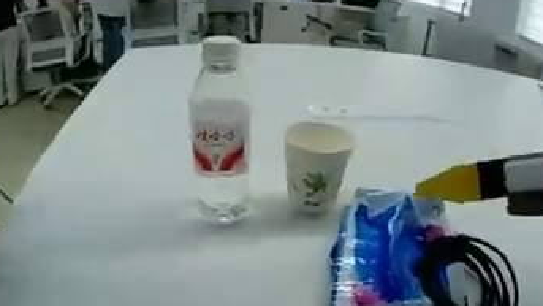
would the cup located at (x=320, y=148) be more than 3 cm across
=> Yes.
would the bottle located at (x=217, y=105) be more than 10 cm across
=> No.
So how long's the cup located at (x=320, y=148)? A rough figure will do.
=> 10 cm.
